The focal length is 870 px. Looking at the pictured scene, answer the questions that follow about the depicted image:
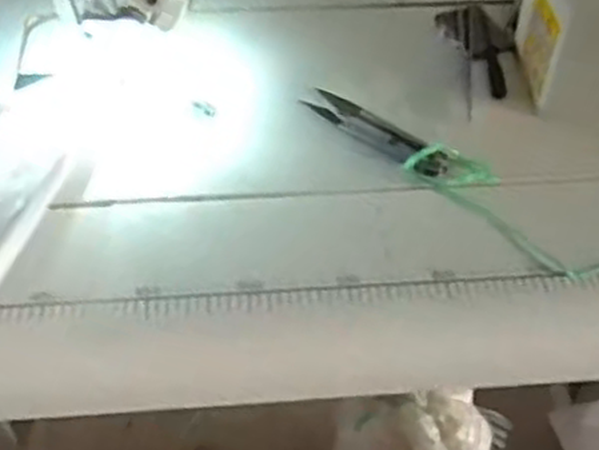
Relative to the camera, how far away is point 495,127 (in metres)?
0.503

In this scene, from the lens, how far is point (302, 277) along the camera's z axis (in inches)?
17.14

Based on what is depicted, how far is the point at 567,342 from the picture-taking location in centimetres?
42.8

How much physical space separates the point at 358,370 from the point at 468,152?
0.479 feet

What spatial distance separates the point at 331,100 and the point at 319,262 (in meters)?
0.125

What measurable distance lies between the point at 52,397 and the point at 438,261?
0.653 feet

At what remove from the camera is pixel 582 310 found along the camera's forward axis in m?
0.431

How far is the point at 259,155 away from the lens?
19.66 inches

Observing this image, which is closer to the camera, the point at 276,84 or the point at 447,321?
the point at 447,321

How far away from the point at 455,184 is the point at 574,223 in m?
0.067

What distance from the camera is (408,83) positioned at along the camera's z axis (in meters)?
0.530

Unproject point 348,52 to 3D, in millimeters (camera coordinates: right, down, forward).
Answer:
(31, -109, 548)

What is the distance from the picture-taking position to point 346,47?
552 mm

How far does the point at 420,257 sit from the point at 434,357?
0.172ft

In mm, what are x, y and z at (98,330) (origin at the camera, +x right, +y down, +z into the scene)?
(-96, 50, 415)

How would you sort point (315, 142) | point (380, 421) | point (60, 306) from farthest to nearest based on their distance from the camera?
point (380, 421), point (315, 142), point (60, 306)

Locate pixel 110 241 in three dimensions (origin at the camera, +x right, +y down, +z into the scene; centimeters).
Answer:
(-9.6, 0.8, 44.3)

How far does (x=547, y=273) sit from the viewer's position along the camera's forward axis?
0.436 metres

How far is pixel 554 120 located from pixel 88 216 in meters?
0.275

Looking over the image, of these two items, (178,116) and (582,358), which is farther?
(178,116)

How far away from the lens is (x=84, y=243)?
44.3 centimetres

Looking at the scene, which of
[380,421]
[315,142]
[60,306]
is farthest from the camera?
[380,421]

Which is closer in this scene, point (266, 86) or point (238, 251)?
point (238, 251)
